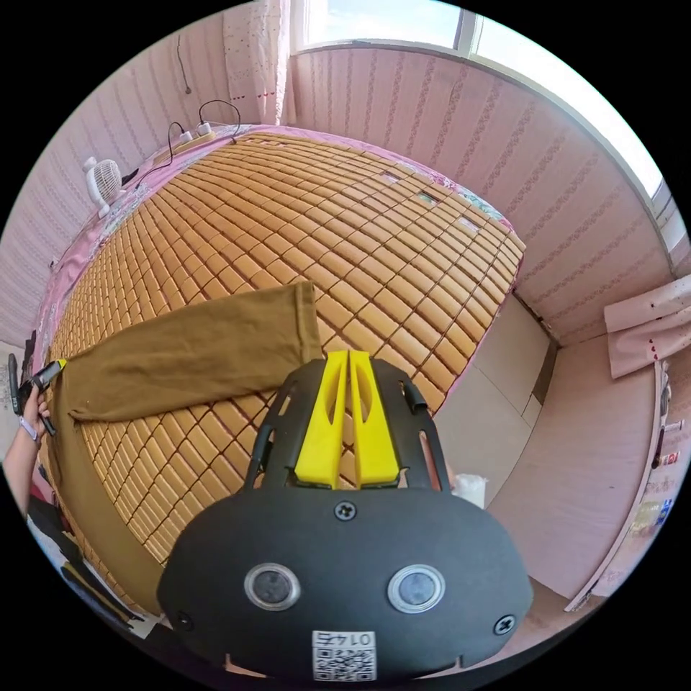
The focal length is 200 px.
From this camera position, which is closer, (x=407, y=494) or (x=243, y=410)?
(x=407, y=494)

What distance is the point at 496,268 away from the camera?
227 millimetres

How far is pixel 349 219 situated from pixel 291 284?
5.43 inches

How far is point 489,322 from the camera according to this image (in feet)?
0.670

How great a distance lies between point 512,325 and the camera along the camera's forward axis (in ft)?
2.837

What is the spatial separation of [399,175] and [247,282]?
1.143 ft

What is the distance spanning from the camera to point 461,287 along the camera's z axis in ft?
0.712

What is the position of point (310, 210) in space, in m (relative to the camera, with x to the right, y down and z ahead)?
(-0.051, -0.217, 0.262)

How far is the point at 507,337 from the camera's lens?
84.4 cm

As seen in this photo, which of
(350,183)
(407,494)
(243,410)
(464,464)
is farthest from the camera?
(464,464)

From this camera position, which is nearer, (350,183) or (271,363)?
(271,363)

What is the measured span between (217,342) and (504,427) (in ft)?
3.579

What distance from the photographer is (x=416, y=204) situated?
267mm

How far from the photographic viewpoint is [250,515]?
0.041m

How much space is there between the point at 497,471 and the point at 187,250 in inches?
49.77

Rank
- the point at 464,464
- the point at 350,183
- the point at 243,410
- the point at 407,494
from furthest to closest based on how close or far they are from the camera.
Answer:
the point at 464,464 → the point at 350,183 → the point at 243,410 → the point at 407,494

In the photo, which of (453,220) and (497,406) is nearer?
(453,220)

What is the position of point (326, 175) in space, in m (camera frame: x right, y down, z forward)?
(-0.033, -0.334, 0.295)

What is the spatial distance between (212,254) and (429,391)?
33.4 centimetres

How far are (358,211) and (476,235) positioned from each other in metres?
0.191

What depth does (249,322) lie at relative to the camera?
0.696 ft

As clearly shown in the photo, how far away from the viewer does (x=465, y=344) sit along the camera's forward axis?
0.197 meters

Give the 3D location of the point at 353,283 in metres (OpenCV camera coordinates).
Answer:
(0.010, -0.080, 0.224)
